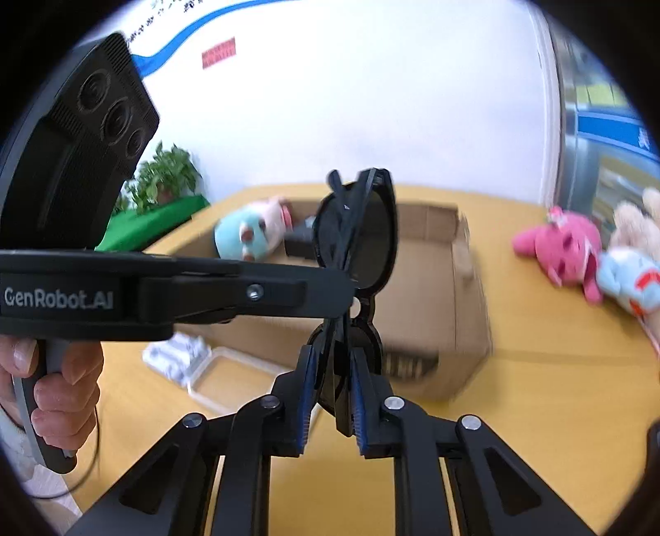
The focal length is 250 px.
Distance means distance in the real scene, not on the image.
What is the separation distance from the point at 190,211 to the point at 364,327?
4.693 ft

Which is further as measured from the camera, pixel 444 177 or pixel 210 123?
pixel 210 123

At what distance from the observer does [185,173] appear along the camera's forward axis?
108.7 cm

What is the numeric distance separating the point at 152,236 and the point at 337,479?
4.276 feet

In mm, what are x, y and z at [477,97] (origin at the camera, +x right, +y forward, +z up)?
(527, 611, 679)

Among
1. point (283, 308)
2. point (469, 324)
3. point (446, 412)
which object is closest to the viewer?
point (283, 308)

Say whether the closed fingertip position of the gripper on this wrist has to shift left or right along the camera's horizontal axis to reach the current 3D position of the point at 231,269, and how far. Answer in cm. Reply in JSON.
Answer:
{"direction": "left", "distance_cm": 3.1}

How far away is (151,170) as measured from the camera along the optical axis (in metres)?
1.008

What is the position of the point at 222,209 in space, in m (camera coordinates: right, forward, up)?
(-0.409, 0.857, 0.283)

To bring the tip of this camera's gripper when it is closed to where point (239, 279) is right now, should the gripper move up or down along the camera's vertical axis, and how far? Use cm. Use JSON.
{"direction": "up", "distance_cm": 3.8}

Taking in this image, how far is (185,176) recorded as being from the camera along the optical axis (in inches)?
42.98

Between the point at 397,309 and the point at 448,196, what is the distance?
640 mm

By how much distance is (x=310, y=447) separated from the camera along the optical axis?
0.193 metres

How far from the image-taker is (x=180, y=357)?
26.3 centimetres

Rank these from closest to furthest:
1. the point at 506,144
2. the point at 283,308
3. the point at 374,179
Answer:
the point at 283,308
the point at 374,179
the point at 506,144

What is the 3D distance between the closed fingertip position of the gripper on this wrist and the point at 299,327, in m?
0.081

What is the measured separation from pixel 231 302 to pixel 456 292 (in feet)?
1.074

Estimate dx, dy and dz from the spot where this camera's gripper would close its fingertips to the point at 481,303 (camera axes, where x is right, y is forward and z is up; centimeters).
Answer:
(14.0, 7.9, 2.0)

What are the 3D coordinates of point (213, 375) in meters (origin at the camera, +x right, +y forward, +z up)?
(-0.140, 0.264, -0.107)

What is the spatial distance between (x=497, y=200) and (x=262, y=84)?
1.075m

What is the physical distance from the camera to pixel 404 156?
0.856m

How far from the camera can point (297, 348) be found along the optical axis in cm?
22.1

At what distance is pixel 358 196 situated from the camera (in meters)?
0.104

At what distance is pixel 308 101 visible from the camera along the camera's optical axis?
32.69 inches

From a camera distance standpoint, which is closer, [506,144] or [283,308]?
[283,308]

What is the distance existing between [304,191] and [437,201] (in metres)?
0.486

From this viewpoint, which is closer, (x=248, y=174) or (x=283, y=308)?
(x=283, y=308)
